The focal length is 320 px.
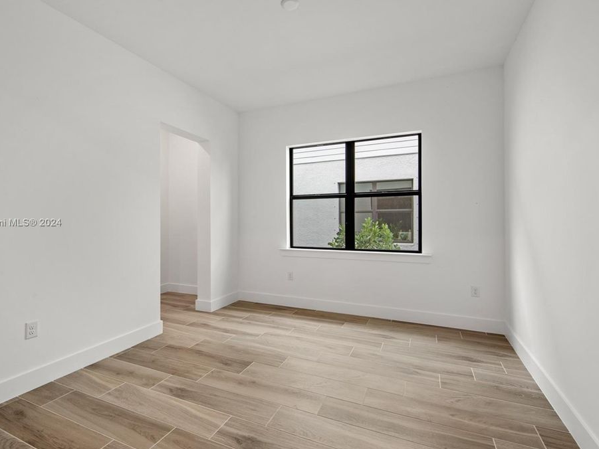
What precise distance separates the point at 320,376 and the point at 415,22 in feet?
8.85

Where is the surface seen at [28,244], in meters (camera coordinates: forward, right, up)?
(2.02, -1.76, -0.13)

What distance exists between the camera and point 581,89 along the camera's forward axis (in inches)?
64.2

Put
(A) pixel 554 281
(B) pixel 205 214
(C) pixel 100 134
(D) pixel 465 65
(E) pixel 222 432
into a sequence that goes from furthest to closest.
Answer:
(B) pixel 205 214 → (D) pixel 465 65 → (C) pixel 100 134 → (A) pixel 554 281 → (E) pixel 222 432

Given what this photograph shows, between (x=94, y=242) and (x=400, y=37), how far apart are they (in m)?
2.94

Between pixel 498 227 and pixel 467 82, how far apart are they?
1.47 meters

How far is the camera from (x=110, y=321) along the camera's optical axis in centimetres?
259

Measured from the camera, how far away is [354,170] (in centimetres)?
399

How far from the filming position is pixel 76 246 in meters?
2.31

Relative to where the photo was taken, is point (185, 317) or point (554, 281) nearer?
point (554, 281)

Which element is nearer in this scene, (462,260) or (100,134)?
(100,134)

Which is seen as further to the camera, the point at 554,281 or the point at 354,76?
the point at 354,76

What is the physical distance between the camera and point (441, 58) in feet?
10.0

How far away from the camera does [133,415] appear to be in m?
1.77

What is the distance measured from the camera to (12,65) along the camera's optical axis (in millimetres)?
1928

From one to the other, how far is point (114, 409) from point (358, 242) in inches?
114

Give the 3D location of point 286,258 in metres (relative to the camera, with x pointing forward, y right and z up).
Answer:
(4.18, -0.18, -0.44)

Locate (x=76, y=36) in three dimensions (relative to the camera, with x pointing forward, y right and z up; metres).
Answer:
(2.30, -1.64, 1.38)

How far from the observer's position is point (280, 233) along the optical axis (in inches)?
165

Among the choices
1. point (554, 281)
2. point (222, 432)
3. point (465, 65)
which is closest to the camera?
point (222, 432)

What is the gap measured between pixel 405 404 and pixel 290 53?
2847 mm

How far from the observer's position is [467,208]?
11.0 feet

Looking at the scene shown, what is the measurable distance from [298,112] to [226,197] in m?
1.42
